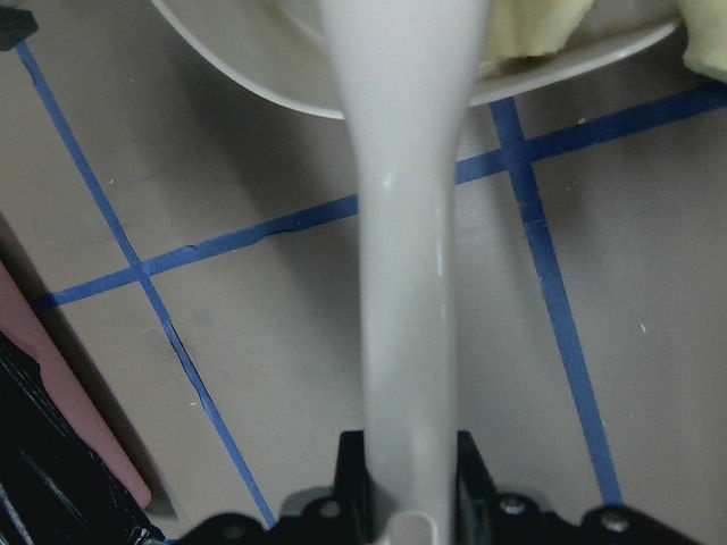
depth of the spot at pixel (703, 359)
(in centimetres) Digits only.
23.0
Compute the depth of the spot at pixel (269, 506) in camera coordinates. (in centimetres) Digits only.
38.4
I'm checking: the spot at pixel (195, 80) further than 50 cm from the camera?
No.
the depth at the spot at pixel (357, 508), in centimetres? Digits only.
11.9
